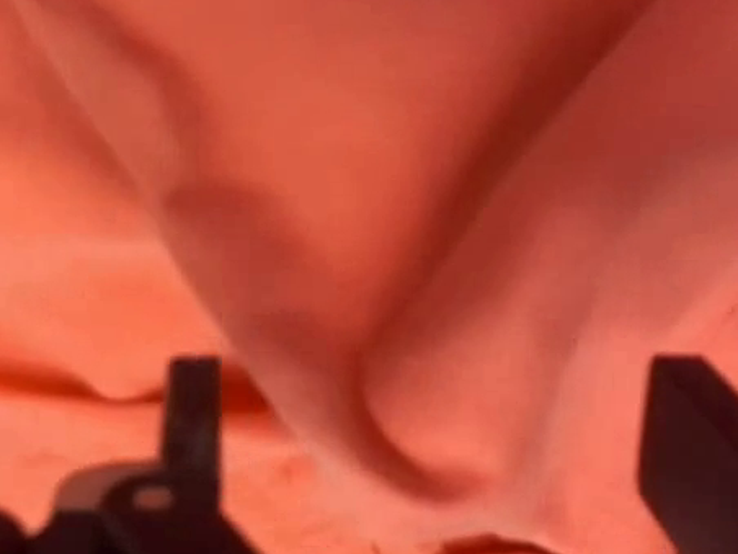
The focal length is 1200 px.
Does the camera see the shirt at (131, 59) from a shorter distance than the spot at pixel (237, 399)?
Yes
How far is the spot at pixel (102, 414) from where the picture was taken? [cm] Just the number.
22.7
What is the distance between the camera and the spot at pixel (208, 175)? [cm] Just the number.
17.7
